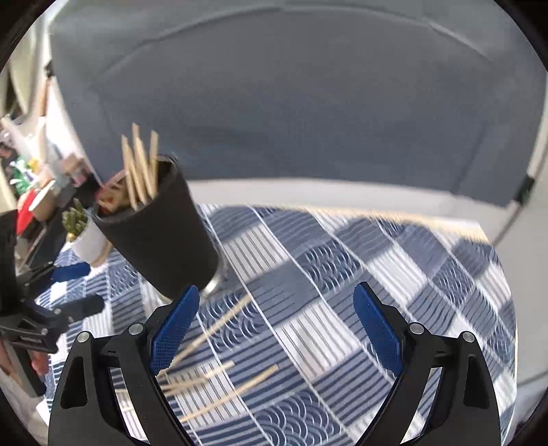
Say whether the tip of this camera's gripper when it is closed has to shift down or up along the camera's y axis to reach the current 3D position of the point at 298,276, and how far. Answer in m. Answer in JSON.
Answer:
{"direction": "down", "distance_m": 0.026}

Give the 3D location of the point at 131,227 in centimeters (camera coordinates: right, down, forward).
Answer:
(-11.9, -0.1, 14.7)

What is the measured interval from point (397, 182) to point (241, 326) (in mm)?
362

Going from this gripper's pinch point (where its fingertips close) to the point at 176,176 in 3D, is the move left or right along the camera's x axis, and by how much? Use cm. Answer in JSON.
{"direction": "left", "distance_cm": 8.6}

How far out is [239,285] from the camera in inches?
10.56

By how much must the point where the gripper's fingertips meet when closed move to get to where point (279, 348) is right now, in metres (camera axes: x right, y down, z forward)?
(0.006, 0.098, 0.080)

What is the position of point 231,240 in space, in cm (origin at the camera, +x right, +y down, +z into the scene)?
(-6.4, 1.8, 31.8)

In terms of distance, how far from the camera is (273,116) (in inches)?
11.76

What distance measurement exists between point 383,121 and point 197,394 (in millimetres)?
449

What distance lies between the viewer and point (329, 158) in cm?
34.2

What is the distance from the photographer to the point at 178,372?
0.628ft

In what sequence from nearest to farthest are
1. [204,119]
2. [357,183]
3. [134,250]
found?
[134,250] < [204,119] < [357,183]

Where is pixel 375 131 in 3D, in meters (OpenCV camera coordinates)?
(0.164, -0.154, 0.284)

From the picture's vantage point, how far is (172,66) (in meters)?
0.235

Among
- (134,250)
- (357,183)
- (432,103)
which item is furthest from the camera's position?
(357,183)

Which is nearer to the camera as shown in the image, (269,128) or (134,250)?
(134,250)

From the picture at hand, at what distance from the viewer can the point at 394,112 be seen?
25.0 centimetres

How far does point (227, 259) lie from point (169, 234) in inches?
5.12

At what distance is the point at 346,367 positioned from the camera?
0.185 meters

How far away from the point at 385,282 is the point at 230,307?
0.203 metres

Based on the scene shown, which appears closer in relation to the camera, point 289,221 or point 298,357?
point 298,357

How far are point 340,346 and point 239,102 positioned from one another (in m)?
0.363

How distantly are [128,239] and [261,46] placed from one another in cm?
28.9

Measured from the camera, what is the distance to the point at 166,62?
229 millimetres

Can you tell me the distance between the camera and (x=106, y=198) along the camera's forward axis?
0.173 metres

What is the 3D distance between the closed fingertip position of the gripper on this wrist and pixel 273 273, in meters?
0.149

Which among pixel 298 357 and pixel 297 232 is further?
pixel 297 232
